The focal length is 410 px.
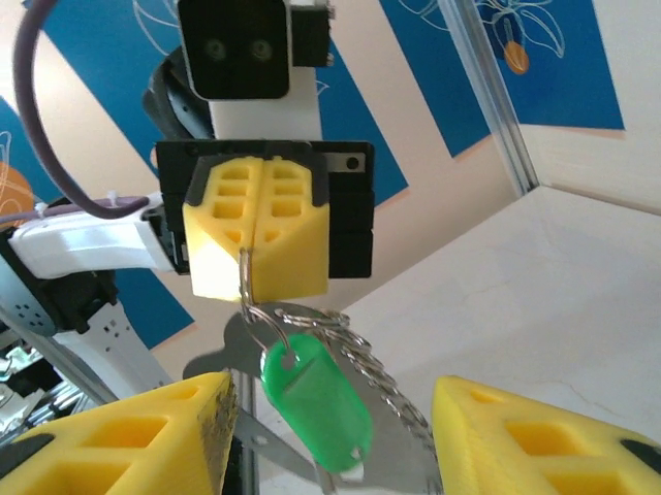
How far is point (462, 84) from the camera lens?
810 millimetres

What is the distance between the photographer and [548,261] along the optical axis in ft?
2.10

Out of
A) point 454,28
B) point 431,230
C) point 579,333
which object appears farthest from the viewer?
point 431,230

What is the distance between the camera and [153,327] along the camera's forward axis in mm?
849

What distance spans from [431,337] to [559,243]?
0.26m

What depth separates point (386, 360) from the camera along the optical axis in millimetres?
649

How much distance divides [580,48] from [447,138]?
0.29m

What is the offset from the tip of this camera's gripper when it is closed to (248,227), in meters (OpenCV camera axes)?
(-0.027, -0.040, 0.034)

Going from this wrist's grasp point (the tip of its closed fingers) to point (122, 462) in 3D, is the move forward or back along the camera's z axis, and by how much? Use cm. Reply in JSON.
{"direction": "back", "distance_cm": 3.6}

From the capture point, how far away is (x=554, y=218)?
72.4 centimetres

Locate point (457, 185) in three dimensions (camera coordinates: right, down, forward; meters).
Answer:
(0.278, -0.135, 0.877)

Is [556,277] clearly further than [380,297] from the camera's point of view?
No

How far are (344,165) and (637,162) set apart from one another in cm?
61.3

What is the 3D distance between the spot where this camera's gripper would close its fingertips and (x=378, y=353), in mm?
603

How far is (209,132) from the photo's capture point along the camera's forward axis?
0.24m

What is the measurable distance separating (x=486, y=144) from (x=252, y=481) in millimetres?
766

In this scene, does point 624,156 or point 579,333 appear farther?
point 624,156

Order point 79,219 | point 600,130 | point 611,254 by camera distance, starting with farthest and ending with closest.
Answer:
1. point 600,130
2. point 611,254
3. point 79,219

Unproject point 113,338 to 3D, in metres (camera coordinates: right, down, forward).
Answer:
(-0.246, 0.105, 0.461)

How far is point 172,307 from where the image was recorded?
84.2cm

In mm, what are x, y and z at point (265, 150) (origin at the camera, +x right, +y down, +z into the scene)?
(-28, -43, 179)

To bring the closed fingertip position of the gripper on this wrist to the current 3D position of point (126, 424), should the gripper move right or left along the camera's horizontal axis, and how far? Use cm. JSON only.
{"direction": "left", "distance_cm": 3.7}

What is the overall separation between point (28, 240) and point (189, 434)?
0.39 m

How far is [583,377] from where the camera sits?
17.91 inches

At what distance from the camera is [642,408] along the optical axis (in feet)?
1.30

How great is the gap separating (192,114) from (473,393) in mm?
224

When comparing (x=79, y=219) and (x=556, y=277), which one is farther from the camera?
(x=556, y=277)
